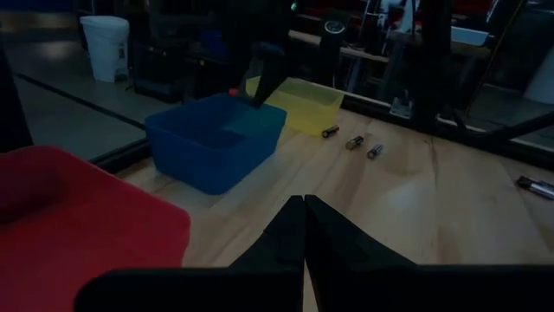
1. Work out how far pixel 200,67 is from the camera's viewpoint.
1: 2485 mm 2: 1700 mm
1
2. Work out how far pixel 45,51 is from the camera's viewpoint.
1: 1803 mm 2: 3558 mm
2
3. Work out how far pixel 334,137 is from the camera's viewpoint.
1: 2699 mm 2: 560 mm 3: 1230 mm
2
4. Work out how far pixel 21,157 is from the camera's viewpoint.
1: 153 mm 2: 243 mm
2
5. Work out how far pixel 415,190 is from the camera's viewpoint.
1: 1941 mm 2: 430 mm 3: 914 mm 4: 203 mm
2
